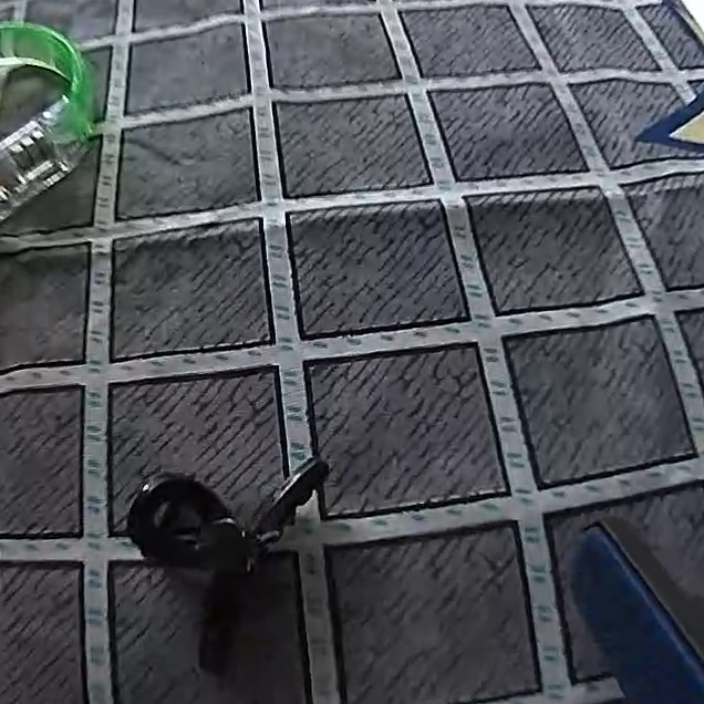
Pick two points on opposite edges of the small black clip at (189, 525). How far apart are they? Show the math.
Real size: about 2.4 cm
Edges: (134, 496), (257, 562)
Size in pixels = sqrt((257 - 134)^2 + (562 - 496)^2) = 140 px
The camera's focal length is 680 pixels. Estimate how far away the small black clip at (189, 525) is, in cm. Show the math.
Depth = focal length * real size / size in pixels = 680 * 2.4 / 140 = 11.7 cm
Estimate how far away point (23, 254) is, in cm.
16.6
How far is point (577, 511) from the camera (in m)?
0.122
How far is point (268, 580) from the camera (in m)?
0.124
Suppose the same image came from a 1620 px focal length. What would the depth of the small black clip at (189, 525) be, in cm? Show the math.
Depth = focal length * real size / size in pixels = 1620 * 2.4 / 140 = 27.8 cm
